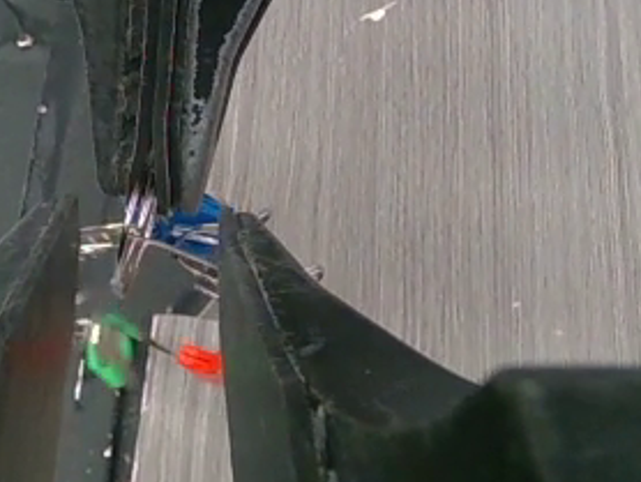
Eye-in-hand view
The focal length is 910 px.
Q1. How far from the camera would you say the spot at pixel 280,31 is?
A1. 48.2 centimeters.

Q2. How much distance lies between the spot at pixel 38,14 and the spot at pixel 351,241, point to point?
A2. 20.2 centimeters.

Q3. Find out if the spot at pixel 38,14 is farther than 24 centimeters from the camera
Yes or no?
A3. Yes.

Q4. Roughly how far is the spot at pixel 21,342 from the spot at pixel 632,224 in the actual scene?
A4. 43.4 centimeters.

